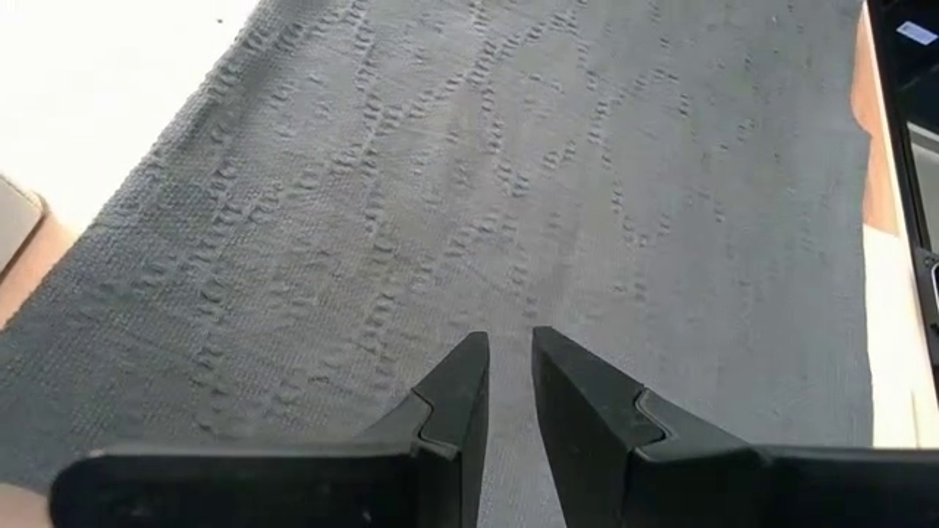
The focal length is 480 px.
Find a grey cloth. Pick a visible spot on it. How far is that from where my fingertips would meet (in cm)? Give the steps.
Where the fingertips would meet: pixel (517, 351), depth ≈ 11.0 cm
Grey cloth: pixel (437, 169), depth ≈ 22.8 cm
Forward = object depth - fingertip depth = 22.8 - 11.0 = 11.8 cm
Right of the fingertips ≈ -2.7 cm
Down from the fingertips ≈ -6.6 cm
Distance = √(forward² + right² + down²) = √(11.8² + (-2.7)² + (-6.6)²) = 13.8 cm
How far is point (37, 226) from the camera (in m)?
0.173
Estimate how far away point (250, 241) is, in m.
0.193
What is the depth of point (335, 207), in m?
0.207
